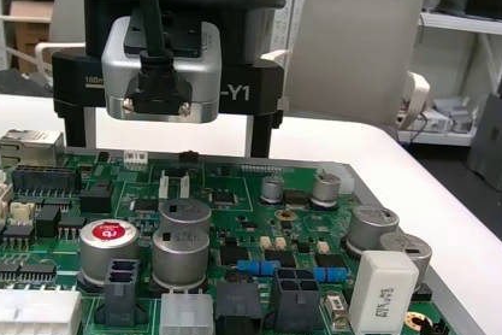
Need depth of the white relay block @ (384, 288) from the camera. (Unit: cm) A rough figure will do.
13 centimeters
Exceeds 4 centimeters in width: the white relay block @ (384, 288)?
no
